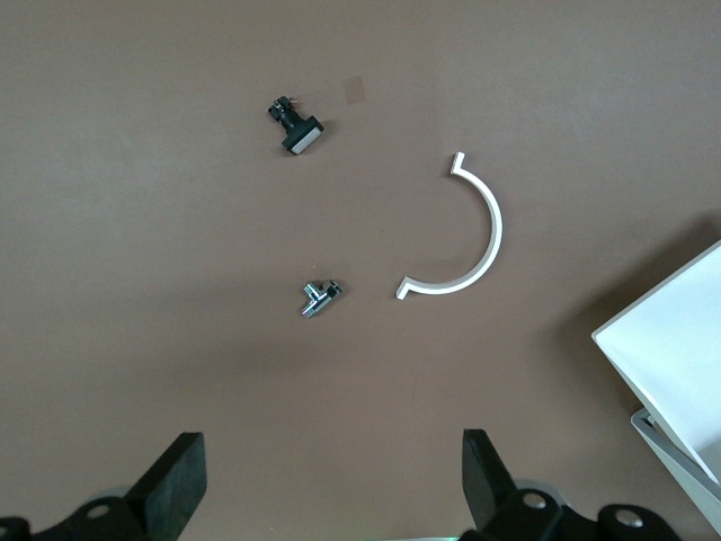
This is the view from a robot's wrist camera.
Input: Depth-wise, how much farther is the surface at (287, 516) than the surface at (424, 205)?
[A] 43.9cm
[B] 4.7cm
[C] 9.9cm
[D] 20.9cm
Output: [C]
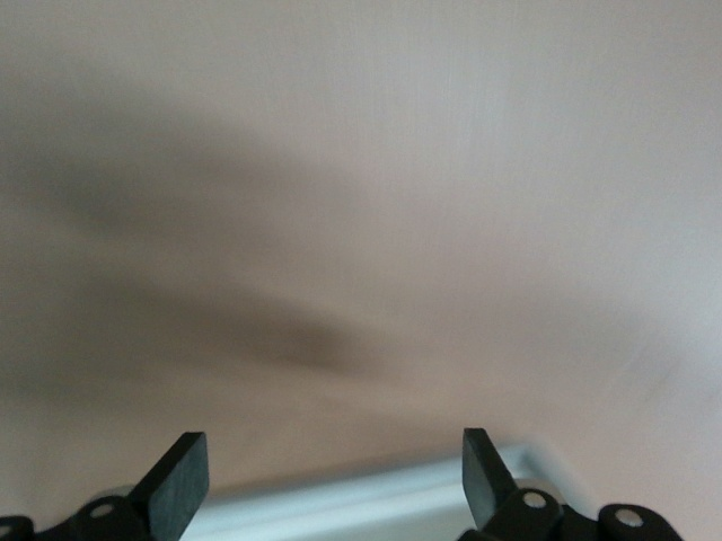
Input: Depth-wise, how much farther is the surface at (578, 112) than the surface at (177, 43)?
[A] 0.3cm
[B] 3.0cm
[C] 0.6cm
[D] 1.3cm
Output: [B]
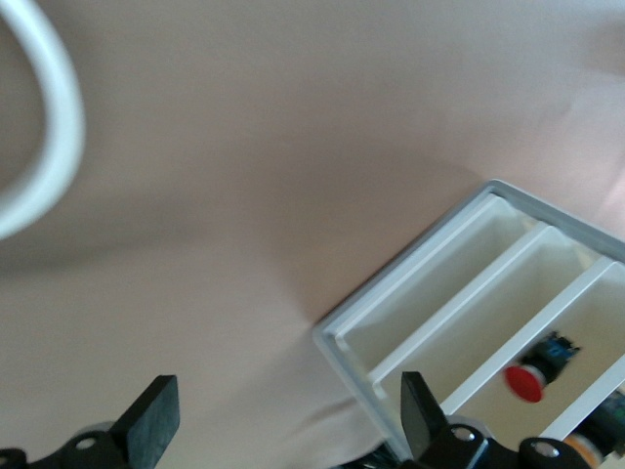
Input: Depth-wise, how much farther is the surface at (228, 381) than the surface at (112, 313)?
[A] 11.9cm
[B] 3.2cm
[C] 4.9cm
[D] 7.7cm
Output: [A]
